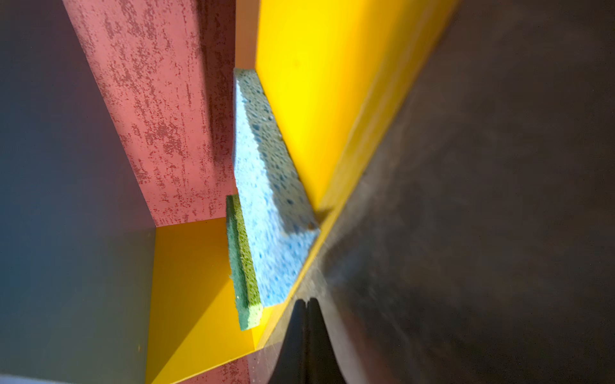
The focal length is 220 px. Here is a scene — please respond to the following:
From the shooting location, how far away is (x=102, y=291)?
0.543 ft

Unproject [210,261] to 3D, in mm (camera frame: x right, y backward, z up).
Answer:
(-142, -330, -108)

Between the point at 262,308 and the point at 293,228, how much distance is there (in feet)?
0.455

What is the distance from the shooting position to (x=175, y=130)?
0.376 metres

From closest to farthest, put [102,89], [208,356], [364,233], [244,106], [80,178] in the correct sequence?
[364,233] < [244,106] < [80,178] < [208,356] < [102,89]

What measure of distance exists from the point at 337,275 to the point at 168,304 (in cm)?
29.3

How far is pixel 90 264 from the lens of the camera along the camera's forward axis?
0.511 feet

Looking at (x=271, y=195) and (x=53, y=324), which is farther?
(x=53, y=324)

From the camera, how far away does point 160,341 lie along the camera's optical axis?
0.259m

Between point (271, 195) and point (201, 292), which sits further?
point (201, 292)

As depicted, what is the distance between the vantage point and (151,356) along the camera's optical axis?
9.82 inches

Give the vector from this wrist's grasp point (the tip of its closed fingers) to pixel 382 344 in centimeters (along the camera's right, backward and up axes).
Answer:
(2.7, 2.4, 0.2)

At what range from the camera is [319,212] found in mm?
82

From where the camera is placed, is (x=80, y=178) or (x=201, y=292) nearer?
(x=80, y=178)

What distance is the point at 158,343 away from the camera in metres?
0.257

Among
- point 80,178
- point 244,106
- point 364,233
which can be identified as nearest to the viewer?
point 364,233

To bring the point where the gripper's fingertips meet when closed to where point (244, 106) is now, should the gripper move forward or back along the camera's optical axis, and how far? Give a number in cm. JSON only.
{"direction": "forward", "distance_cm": 2.0}

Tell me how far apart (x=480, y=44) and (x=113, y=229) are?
10.52 inches

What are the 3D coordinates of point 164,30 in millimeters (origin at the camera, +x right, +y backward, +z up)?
(-178, -275, 188)

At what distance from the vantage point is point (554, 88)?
0.103ft

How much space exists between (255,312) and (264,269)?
0.092 metres

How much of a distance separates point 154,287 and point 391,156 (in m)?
0.353

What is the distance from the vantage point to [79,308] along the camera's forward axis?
0.138 metres

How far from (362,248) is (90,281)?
19.4 cm

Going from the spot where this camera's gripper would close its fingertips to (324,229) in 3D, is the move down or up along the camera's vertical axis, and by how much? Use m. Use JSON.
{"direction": "up", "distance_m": 0.033}

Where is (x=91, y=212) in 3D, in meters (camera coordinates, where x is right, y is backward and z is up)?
(-0.163, -0.164, -0.019)

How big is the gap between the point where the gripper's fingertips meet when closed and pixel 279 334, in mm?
135
